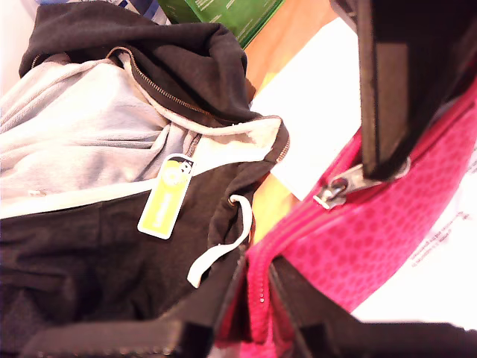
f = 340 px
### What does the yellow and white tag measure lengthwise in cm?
10.1 cm

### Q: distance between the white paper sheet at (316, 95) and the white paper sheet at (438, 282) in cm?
23.2 cm

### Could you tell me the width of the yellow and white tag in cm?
3.7 cm

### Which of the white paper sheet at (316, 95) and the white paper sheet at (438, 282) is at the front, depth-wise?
the white paper sheet at (438, 282)

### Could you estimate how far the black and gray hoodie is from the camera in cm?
36.5 cm

